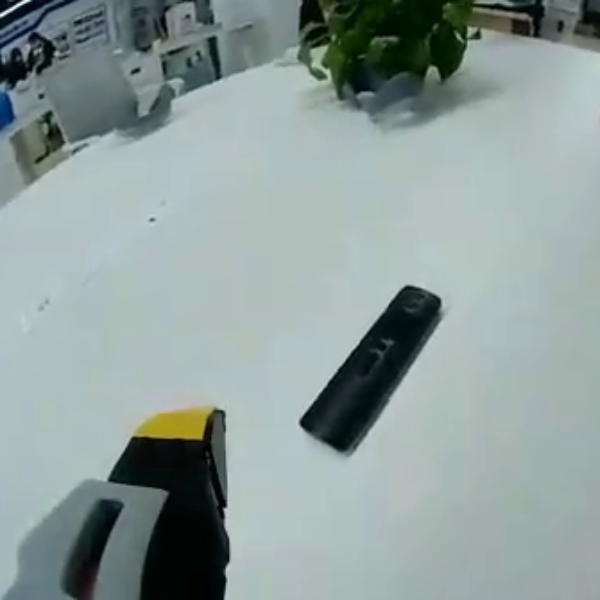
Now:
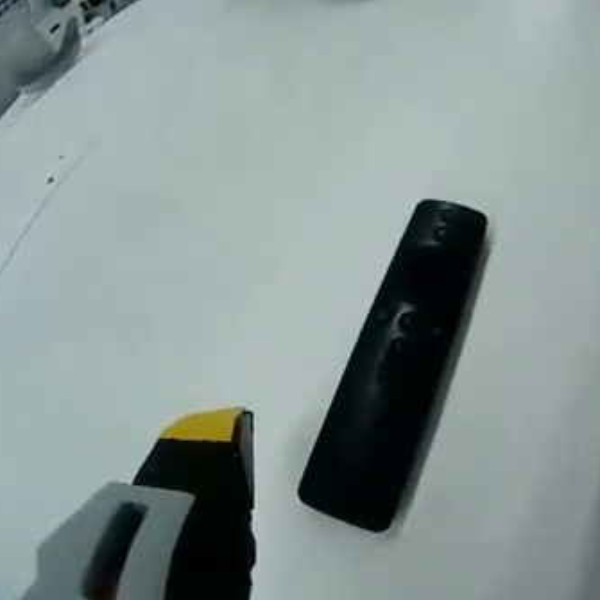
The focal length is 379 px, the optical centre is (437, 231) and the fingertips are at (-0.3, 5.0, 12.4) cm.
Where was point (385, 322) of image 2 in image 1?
[371, 347]
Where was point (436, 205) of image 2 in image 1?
[413, 290]
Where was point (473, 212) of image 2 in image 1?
[435, 297]
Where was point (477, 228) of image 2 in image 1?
[434, 306]
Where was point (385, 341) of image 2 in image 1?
[369, 356]
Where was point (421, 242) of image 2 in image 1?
[401, 308]
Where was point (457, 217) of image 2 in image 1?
[424, 297]
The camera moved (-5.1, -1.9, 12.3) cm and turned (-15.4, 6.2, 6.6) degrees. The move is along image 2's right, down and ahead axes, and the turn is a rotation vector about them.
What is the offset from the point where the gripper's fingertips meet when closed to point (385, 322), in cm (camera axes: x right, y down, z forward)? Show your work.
In image 1: (371, 347)
Lens distortion: too large to triangulate
Estimated depth ≈ 15.0 cm
Right of the camera = (x - centre x) × depth / focal length = (385 - 437) × 15.0 / 379 = -2.1 cm
Down from the camera = (y - centre y) × depth / focal length = (322 - 231) × 15.0 / 379 = 3.6 cm
From the fingertips = (right, down, depth) - fingertips = (-2.1, 3.6, 15.0) - (-0.3, 5.0, 12.4) = (-1.8, -1.4, 2.6) cm
Between the fingers? no
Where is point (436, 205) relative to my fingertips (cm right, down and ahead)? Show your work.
In image 1: (413, 290)
Lens distortion: small
Corrected for the turn = (413, 290) rotated by (15.4, -6.2, -6.6) degrees = (373, 192)
Disparity in x = 373 - 436 = -63 px
Pixels from centre = 373 - 437 = -64 px
Depth = (focal length × move right - pixels from centre × move ahead) / disparity = (379 × (-5.1) - (-64) × 12.3) / (-63) = (-1932.9 - (-787.2)) / (-63) = -1145.7 / (-63) = 18.2 cm
Right of the camera = (x - centre x) × depth / focal length = (436 - 437) × 18.2 / 379 = 0.0 cm
Down from the camera = (y - centre y) × depth / focal length = (205 - 231) × 18.2 / 379 = -1.2 cm
From the fingertips = (right, down, depth) - fingertips = (0.0, -1.2, 18.2) - (-0.3, 5.0, 12.4) = (0.3, -6.2, 5.8) cm
Between the fingers? no
